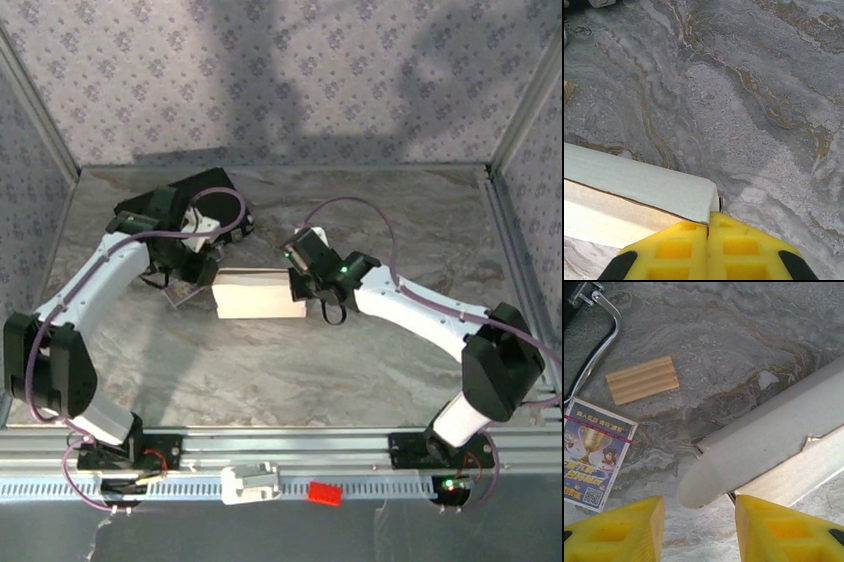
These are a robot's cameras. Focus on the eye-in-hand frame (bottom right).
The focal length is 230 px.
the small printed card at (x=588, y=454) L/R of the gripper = left
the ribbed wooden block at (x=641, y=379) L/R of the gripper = left
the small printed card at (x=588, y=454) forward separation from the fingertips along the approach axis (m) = 0.097
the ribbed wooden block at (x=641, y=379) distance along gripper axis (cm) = 13.1
